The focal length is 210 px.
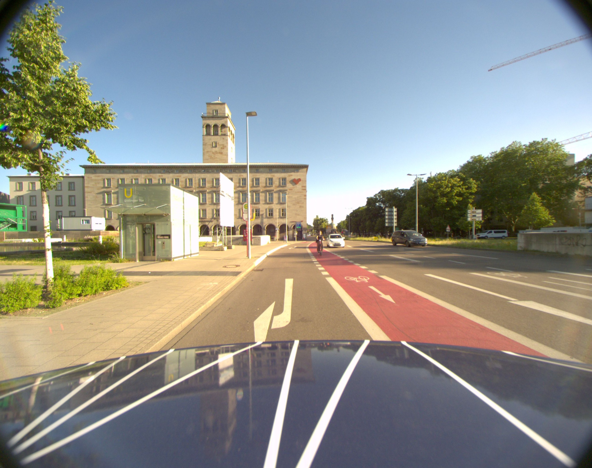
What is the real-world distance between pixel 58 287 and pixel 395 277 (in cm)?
1029

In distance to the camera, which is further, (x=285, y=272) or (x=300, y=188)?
(x=300, y=188)

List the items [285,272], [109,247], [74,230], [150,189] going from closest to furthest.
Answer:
[285,272] < [150,189] < [109,247] < [74,230]

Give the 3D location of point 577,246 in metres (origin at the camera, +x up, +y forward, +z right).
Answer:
(-0.48, 9.88, 13.32)

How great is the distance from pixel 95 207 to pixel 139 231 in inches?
2470

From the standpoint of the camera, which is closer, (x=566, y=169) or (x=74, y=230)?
(x=74, y=230)

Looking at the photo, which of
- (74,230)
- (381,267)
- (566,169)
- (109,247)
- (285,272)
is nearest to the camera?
(285,272)

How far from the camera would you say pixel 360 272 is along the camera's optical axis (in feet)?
28.4

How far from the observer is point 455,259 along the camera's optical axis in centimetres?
1137

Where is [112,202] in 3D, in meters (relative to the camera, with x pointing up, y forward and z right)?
(9.03, 54.99, -48.97)

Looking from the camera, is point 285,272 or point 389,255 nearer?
point 285,272

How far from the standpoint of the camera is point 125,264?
36.6 feet

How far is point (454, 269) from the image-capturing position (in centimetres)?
882

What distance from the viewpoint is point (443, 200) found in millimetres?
49205

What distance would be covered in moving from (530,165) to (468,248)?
77.0m

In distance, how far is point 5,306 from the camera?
383 cm

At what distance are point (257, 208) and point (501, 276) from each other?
52.5 metres

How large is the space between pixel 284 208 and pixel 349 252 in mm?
40671

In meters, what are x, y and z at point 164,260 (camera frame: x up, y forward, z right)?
(-1.29, 11.28, -7.21)

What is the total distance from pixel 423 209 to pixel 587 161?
140 feet

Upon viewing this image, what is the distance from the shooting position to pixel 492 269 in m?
8.62

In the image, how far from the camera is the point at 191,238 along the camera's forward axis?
1355cm

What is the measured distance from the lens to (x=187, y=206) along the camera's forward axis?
13.2m
